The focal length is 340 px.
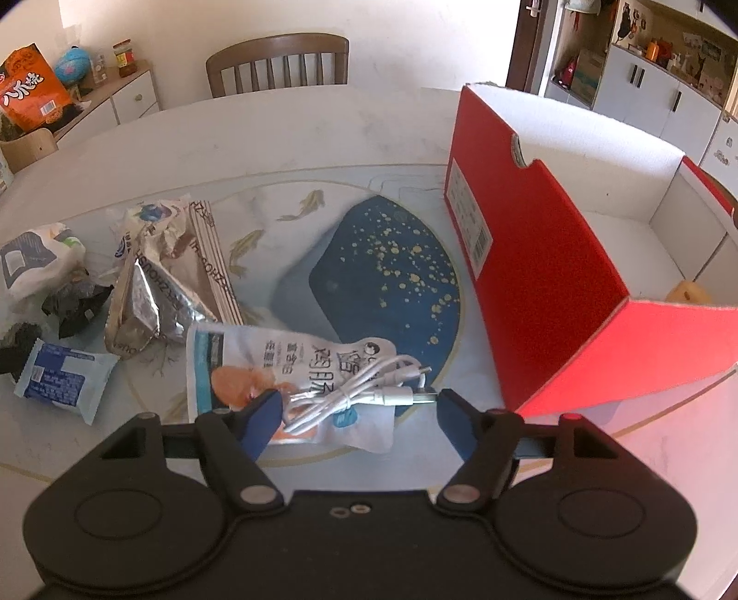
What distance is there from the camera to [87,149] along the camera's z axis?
0.421 metres

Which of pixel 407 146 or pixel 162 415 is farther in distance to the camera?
pixel 407 146

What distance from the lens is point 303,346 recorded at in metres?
0.163

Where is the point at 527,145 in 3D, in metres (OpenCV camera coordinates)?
(0.144, -0.146, 0.244)

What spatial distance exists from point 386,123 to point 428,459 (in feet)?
1.285

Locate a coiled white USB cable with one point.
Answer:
(355,393)

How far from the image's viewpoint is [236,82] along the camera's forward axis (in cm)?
87.7

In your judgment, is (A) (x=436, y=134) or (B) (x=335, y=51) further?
(B) (x=335, y=51)

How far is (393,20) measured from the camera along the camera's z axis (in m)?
0.824

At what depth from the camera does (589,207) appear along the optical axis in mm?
292

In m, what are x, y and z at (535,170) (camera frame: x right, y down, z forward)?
(0.083, -0.068, 0.136)

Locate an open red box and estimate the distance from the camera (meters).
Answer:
(531, 259), 0.150 meters

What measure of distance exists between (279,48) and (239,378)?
1.118 meters

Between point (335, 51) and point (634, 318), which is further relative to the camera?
point (335, 51)

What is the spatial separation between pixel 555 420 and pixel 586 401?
0.074ft

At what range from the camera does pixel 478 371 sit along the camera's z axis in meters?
0.194

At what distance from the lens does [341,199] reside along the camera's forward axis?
28.9 cm

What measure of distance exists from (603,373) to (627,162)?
0.264 metres

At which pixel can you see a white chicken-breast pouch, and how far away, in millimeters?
(286, 369), 158 millimeters

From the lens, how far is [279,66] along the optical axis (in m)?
0.898
